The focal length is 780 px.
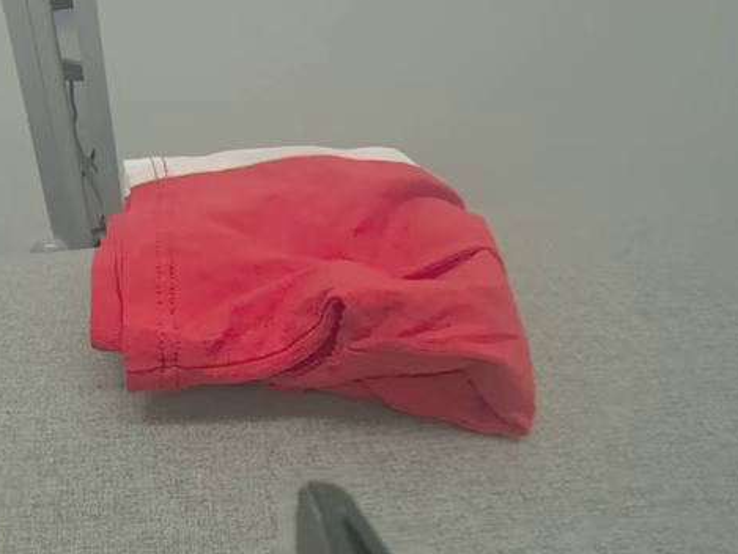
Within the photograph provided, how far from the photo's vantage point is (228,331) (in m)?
0.24

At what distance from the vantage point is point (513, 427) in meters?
0.26

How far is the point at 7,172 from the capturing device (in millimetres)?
630

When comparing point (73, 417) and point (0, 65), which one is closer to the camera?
point (73, 417)

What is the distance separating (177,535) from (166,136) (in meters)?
0.51

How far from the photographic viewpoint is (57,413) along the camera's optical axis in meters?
0.25

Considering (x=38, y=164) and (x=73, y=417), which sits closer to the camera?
(x=73, y=417)

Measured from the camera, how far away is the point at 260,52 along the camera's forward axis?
65.0 centimetres

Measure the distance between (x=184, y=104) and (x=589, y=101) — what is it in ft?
1.06

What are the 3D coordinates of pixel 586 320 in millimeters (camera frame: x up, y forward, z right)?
(-19, 333, 79)

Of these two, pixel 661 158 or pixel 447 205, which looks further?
pixel 661 158

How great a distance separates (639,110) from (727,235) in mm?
354

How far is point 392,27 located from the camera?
66.5 cm

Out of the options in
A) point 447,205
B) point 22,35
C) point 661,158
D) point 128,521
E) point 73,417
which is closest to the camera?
point 128,521

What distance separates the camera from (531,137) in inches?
28.88

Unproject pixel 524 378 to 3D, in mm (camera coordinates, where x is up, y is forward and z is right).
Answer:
(-30, 246, 44)

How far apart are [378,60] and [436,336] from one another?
0.48 metres

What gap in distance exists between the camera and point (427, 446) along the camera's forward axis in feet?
0.83

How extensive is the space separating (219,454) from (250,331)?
0.04 meters

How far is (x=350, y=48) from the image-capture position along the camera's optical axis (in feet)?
2.18

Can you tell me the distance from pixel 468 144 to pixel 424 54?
0.09 m

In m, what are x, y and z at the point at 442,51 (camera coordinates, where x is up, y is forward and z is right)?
(0.169, 0.683, 0.049)

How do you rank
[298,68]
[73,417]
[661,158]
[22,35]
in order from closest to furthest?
[73,417] → [22,35] → [298,68] → [661,158]
